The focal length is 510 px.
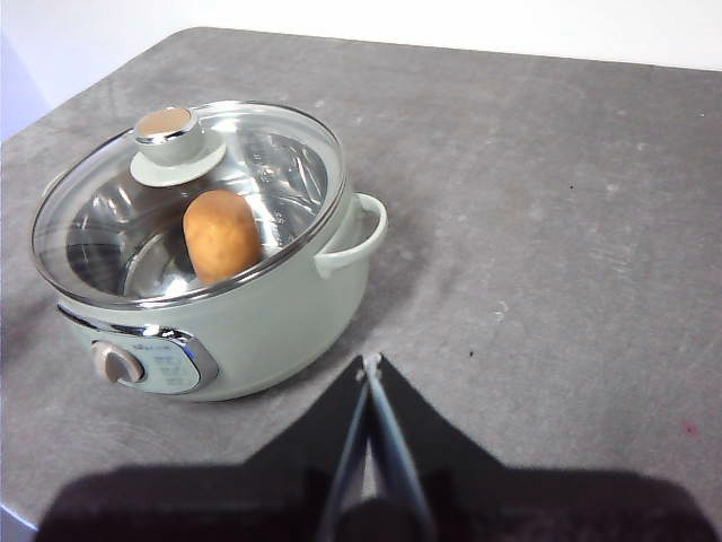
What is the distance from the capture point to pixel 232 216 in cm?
41.7

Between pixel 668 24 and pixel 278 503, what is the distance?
0.787 metres

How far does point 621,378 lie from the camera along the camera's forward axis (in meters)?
0.388

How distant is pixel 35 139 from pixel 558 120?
75.4 cm

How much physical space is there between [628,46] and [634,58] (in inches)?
0.71

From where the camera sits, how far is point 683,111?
0.607m

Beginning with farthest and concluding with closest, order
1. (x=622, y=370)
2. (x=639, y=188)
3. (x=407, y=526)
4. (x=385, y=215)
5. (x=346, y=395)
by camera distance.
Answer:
1. (x=639, y=188)
2. (x=622, y=370)
3. (x=385, y=215)
4. (x=346, y=395)
5. (x=407, y=526)

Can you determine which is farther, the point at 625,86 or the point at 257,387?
the point at 625,86

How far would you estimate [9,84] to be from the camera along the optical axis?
1416mm

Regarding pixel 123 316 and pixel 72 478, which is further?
pixel 72 478

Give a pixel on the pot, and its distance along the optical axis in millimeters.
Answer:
(260, 326), 350 millimeters

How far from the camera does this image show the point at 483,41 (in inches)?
30.67

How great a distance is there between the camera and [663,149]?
0.564m

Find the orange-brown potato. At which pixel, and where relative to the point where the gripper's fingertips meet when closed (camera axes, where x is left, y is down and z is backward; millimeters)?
[221, 234], offset (119, -54, -273)

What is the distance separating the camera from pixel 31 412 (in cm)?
43.7

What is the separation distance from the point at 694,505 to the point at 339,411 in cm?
5.8

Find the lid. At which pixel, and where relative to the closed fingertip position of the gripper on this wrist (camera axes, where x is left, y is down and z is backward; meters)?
[193,202], offset (0.147, -0.082, -0.292)

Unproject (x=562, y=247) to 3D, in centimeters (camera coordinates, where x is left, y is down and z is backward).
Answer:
(-18.3, -2.1, -48.6)

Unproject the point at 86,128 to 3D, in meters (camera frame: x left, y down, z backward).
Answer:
(0.431, -0.215, -0.776)

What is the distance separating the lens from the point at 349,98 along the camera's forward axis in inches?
28.95
